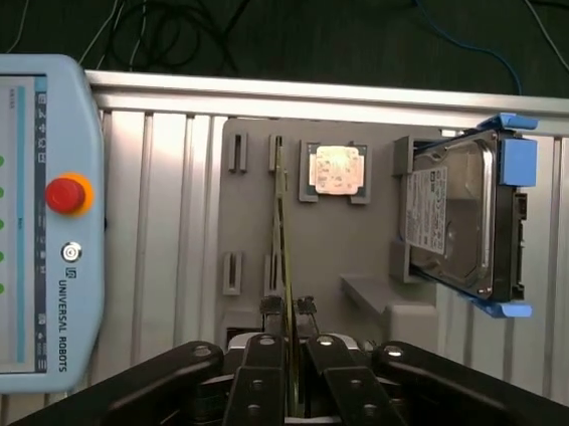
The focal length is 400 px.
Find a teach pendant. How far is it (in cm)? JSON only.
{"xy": [17, 226], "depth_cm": 34.3}
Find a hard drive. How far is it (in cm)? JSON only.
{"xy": [455, 215], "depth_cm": 26.1}
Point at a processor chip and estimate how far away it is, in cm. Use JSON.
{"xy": [337, 169], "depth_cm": 35.8}
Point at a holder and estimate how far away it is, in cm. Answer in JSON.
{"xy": [358, 255], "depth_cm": 36.9}
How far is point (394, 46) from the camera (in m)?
1.216
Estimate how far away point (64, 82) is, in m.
0.342
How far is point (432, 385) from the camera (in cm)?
9.0
